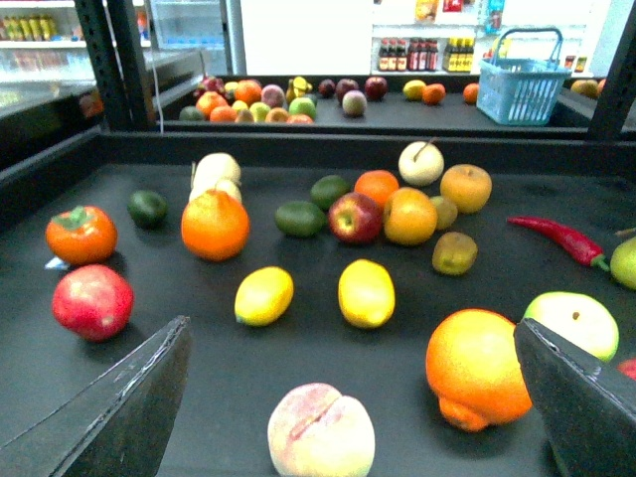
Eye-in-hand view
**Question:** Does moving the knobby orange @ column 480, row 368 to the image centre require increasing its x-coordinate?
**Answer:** No.

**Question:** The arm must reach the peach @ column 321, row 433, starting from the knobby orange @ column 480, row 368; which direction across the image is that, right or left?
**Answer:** Left.

